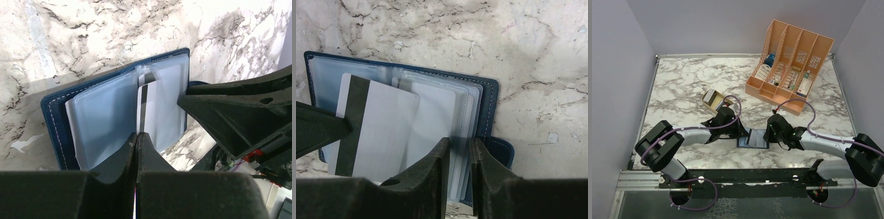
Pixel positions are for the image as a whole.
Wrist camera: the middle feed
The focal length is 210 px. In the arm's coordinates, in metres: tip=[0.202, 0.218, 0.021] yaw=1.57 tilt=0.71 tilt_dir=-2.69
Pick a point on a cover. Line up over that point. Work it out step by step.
Cover: at (490, 96)
Spot straight below the gripper: (461, 141)
Error right in the image ~ 0.019 m
Error up in the image ~ 0.033 m
Image right, in the arm's axes = (cos(yaw), sin(yaw)) = (cos(1.57), sin(1.57)) = (0.001, 1.000)
Image up, in the arm's axes = (-sin(yaw), cos(yaw)) = (-1.000, 0.001)
Move = error right * image right + error up * image up = 0.019 * (0.001, 1.000) + 0.033 * (-1.000, 0.001) = (-0.033, 0.019) m
New position = tip + move = (0.202, 0.218) + (-0.033, 0.019) = (0.169, 0.237) m
Length of the move = sqrt((-0.033)**2 + 0.019**2) = 0.038 m
Lined up before the move (within 0.02 m)? 0.038 >= 0.02, so no
